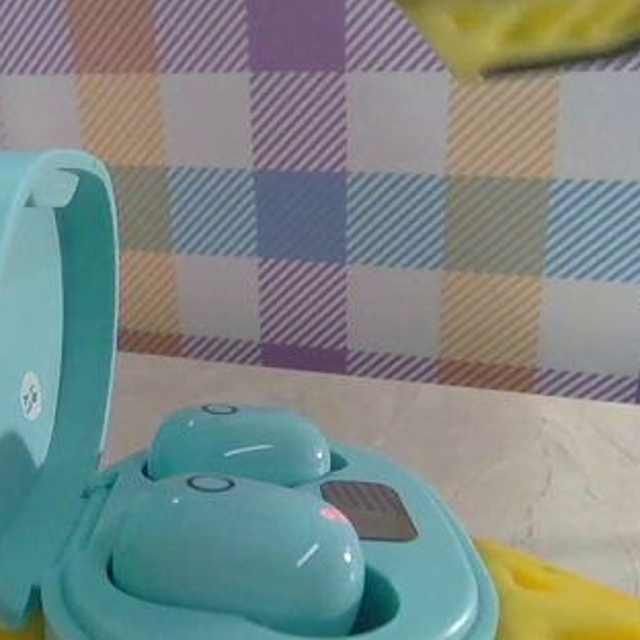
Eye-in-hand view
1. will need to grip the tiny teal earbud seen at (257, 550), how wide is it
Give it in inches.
0.4 inches
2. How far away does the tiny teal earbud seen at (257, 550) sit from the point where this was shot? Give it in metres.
0.059 metres
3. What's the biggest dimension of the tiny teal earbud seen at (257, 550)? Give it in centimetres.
1.9 centimetres
